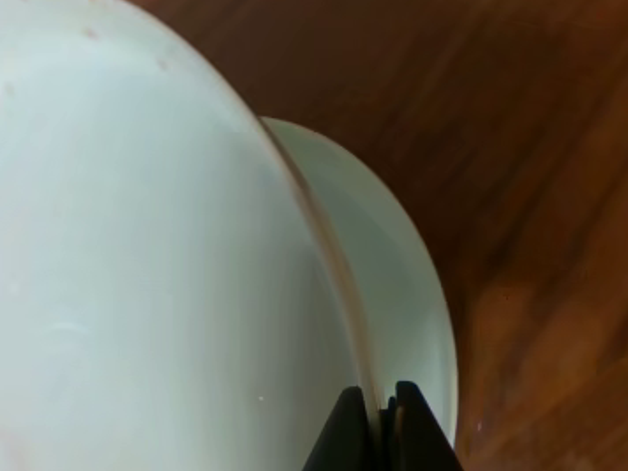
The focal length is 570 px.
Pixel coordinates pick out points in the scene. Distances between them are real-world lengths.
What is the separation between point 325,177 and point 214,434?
102 mm

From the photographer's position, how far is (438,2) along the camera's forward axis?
20.5 cm

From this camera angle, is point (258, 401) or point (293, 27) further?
point (293, 27)

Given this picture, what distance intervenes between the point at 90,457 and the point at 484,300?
0.392 ft

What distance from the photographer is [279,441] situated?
107mm

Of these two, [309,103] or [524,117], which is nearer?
[524,117]

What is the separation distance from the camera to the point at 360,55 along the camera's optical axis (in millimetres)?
218

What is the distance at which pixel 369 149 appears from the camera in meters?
0.21

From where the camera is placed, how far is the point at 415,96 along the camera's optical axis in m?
0.20

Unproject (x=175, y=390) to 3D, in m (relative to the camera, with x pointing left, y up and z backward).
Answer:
(0.025, -0.029, -0.109)

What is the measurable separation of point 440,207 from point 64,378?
12.5cm

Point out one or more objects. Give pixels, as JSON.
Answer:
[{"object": "held plate", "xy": [71, 276]}]

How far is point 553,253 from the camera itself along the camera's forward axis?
17.3 cm

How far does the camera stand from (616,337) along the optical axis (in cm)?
16.1

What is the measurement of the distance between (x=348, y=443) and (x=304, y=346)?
29 millimetres

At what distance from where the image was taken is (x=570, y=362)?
0.545 feet

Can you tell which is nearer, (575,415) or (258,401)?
(258,401)

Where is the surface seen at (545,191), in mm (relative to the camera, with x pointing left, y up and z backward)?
(-74, 14, -177)
